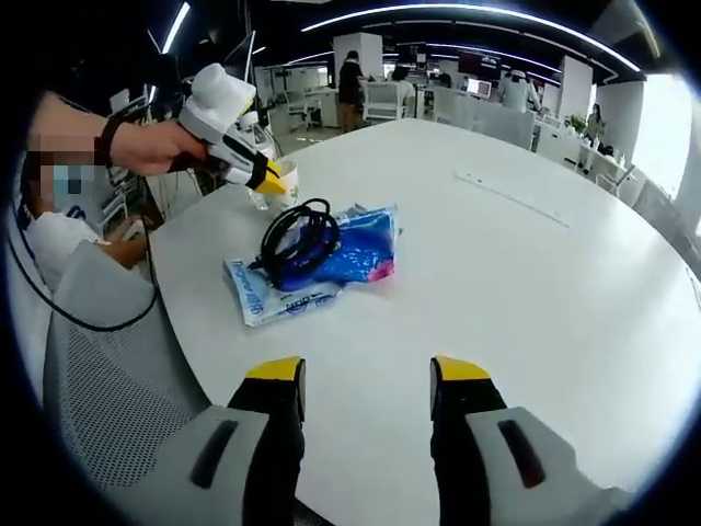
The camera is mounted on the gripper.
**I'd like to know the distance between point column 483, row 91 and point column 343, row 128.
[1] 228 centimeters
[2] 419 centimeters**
1

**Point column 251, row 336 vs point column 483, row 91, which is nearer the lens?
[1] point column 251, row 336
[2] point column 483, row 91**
1

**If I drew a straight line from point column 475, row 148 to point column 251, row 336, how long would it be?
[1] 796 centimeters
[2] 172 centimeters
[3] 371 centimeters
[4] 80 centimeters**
4

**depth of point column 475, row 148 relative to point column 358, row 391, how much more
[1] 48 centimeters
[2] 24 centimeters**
1

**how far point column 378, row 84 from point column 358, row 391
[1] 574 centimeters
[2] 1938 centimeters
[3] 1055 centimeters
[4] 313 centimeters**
4

